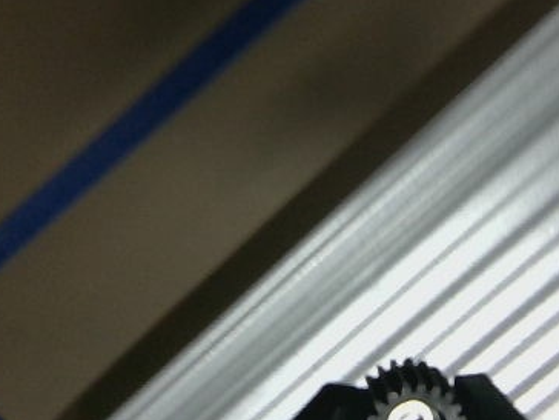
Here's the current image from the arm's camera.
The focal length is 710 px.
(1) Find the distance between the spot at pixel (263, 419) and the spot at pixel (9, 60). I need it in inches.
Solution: roughly 5.2 in
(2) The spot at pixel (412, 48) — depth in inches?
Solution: It's roughly 7.8 in from the lens.
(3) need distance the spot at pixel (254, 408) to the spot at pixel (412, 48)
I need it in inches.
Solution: About 4.8 in apart.
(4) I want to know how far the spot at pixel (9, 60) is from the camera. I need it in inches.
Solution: I'd estimate 8.3 in.
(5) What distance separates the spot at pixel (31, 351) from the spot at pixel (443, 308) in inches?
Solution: ~5.1 in
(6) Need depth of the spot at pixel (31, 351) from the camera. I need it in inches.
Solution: It's 9.2 in away.
